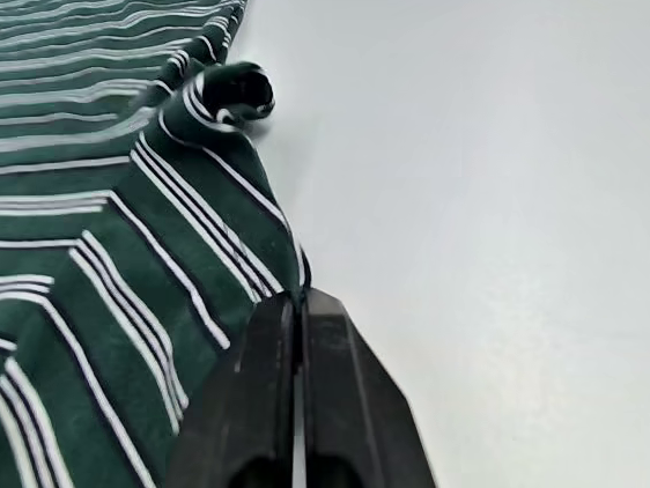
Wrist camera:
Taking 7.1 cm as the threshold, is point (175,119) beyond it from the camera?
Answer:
Yes
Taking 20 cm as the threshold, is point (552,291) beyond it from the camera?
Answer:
No
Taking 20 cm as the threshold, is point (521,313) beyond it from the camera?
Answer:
No
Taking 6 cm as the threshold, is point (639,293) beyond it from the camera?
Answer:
Yes
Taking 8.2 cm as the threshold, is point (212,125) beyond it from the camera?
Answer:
Yes
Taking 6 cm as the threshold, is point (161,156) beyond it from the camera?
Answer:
Yes
